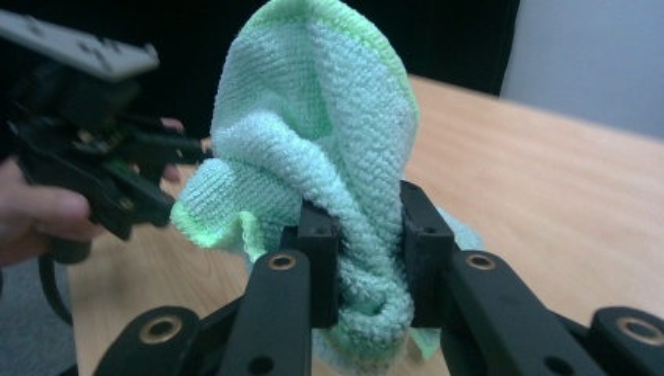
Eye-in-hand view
What's the spatial distance between the point at (506,88) and the bunched green cloth near (329,157)? Measure in m. Just the number. Answer: 1.959
whats closer to the camera the point at (99,199) or the point at (296,253) Answer: point at (296,253)
hey which is further back, the point at (324,118) or the point at (616,110) Answer: point at (616,110)
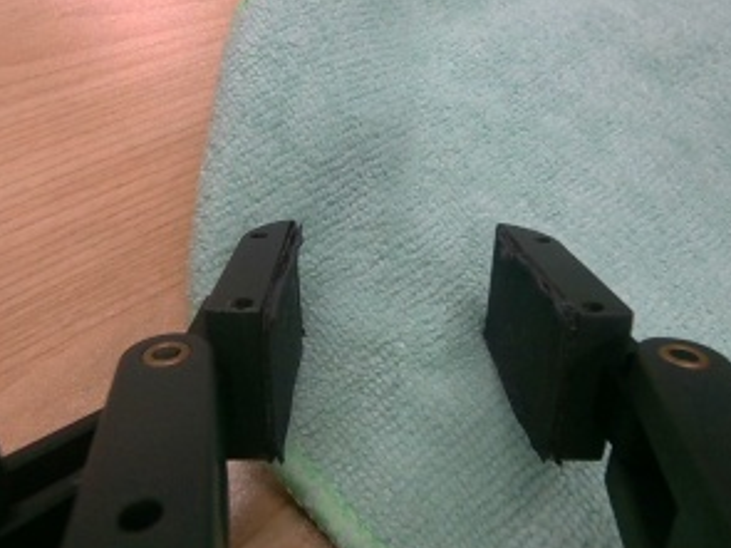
What's the spatial distance between the fabric near (581,167) and the point at (454,102)? Measure in m. Just the number. Answer: 0.034
whats closer to the camera the point at (454,102) or the point at (167,368) Answer: point at (167,368)
hey which is further back, the point at (707,400) or the fabric near (581,167) Answer: fabric near (581,167)
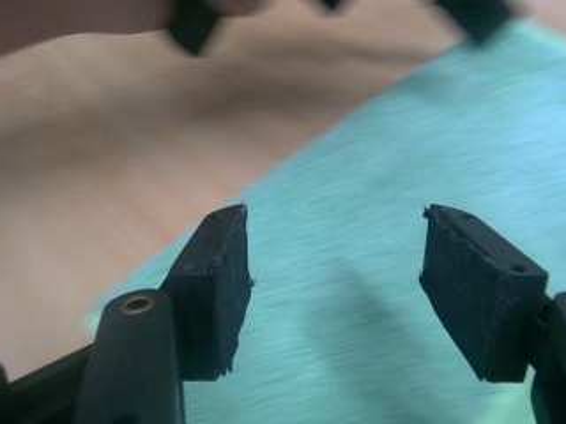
What's the spatial distance between the point at (158,306) and the towel near (462,177)? Measure in m. Just the number. Answer: 0.143
whats closer to the camera the point at (550,288) or the towel near (462,177) Answer: point at (550,288)
hey which is further back, the point at (209,260) or the point at (317,265) Answer: point at (317,265)
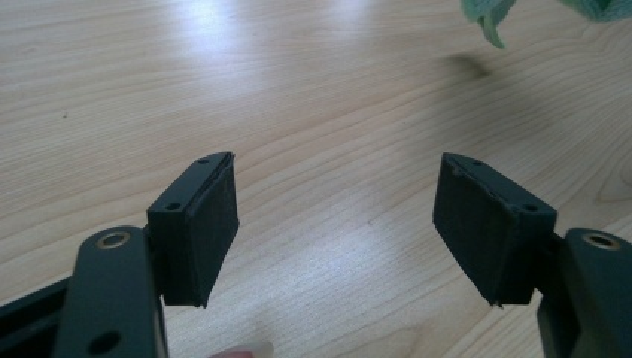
What's the spatial distance between the point at (267,49) and the table near (224,29)? Measure in m. Just the number. Answer: 0.050
whats closer to the camera the point at (339,287) or the table near (224,29) Answer: point at (339,287)
hey which is further back, the point at (51,203) or the point at (85,79) Answer: point at (85,79)
